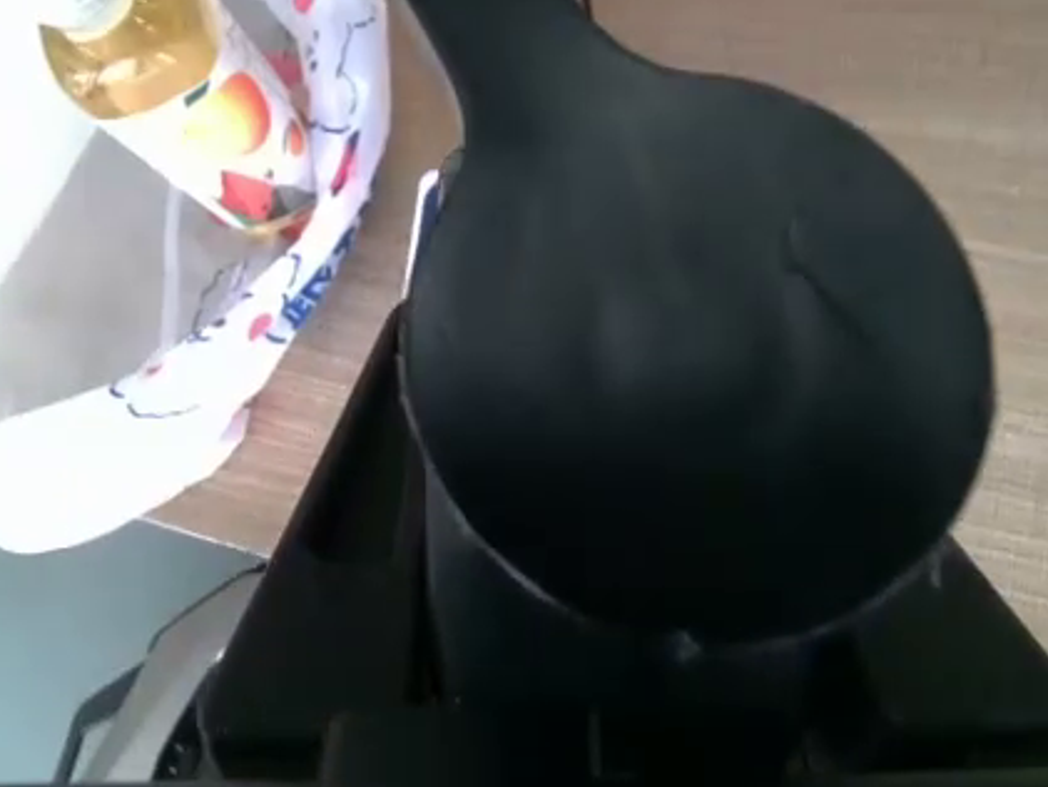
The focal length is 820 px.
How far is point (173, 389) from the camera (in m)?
0.324
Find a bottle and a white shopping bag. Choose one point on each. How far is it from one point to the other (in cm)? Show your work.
Bottle: pixel (160, 68), depth ≈ 29.5 cm
White shopping bag: pixel (70, 322), depth ≈ 42.4 cm
Difference across the image ≈ 13.3 cm
Depth difference = 42.4 - 29.5 = 12.9 cm
Total distance = sqrt(difference across the image^2 + depth difference^2) = sqrt(13.3^2 + 12.9^2) = 18.5 cm
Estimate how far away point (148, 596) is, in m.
1.165
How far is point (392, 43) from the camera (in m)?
0.434
